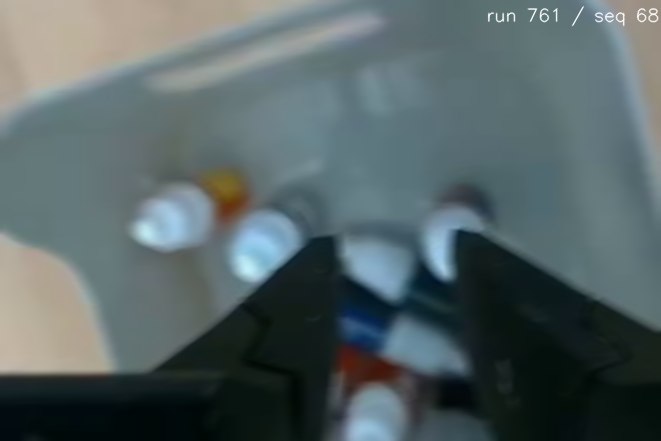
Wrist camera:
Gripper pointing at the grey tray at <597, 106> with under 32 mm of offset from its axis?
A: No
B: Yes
A
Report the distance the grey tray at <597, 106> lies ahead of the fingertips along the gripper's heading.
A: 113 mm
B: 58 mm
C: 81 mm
B
